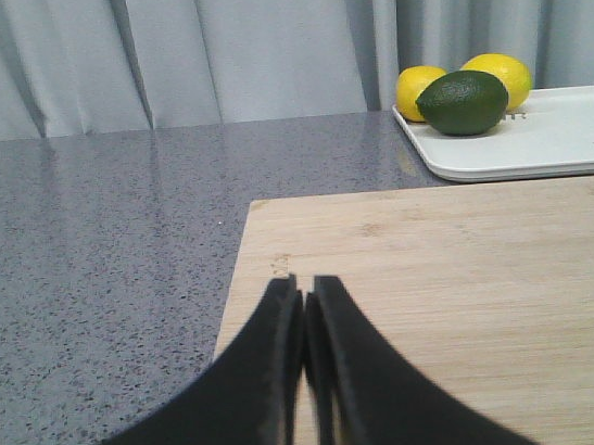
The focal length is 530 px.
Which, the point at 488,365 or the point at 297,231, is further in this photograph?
the point at 297,231

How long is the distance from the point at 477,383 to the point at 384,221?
0.14 m

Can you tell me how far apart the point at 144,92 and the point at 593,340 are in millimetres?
560

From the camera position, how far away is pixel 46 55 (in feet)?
2.01

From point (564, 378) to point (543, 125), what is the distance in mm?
398

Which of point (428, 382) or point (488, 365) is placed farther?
point (488, 365)

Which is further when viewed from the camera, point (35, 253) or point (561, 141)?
point (561, 141)

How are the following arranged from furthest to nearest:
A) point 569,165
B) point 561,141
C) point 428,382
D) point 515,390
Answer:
point 561,141
point 569,165
point 515,390
point 428,382

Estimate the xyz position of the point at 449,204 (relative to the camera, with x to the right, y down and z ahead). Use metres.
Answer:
(0.099, -0.012, 0.346)

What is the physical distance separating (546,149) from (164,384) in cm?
38.2

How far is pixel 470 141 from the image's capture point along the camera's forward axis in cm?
50.4

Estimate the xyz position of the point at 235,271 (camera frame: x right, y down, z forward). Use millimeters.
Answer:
(-33, 26, 289)

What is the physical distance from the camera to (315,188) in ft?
1.43

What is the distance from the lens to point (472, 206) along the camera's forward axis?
0.34 metres

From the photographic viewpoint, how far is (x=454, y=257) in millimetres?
284

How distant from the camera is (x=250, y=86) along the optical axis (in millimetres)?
645

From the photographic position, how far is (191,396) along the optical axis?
0.07 meters

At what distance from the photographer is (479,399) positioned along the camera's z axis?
0.636ft

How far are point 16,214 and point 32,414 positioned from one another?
25.1 centimetres

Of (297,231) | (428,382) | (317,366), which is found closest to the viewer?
(428,382)

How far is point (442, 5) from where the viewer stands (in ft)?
2.06

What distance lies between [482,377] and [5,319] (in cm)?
24.5

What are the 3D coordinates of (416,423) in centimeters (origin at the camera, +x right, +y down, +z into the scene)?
(1.4, 2.3, 6.3)
